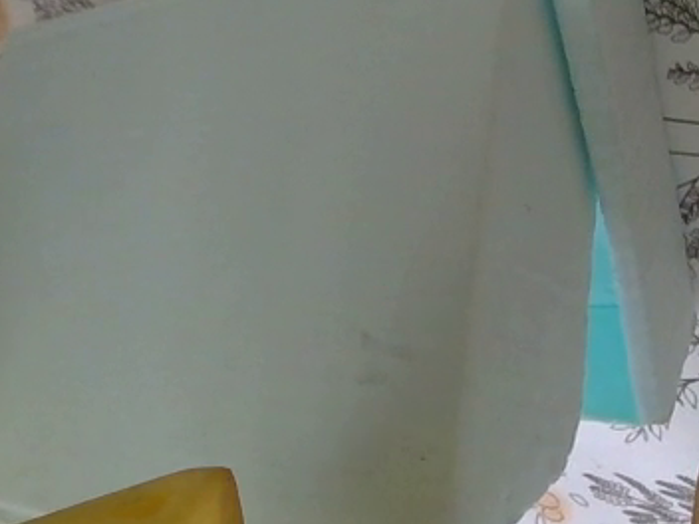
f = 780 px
Input: Estimate, in the real 3D scene, the distance from the spot at pixel (525,447) to the spot at pixel (56,137). (Unit: cm) Round it. Just the number.
Output: 12
Input: Estimate, in the real 3D scene, the distance from the spot at pixel (435,264) to the spot at pixel (696,356). (Unit: cm) Round it. Just the number.
Output: 11
Input: Estimate, in the real 3D scene, the distance from the spot at pixel (658,40) to the spot at pixel (108,68). (Unit: cm) Round it. Just the number.
Output: 12
Input: Can you tell me which is farther away, the spot at pixel (56,137) or the spot at pixel (658,40)?
Output: spot at pixel (56,137)
Input: Is the spot at pixel (696,356) less than 40 centimeters out from the lens? Yes or no?
Output: Yes.
Input: What's the camera's distance to the spot at pixel (108,68)? (Unit: cm) Round it. Just the number.
Output: 17
Input: Tell me if the spot at pixel (410,485) is nearer to the camera than 17 centimeters. Yes or no?
Output: Yes.
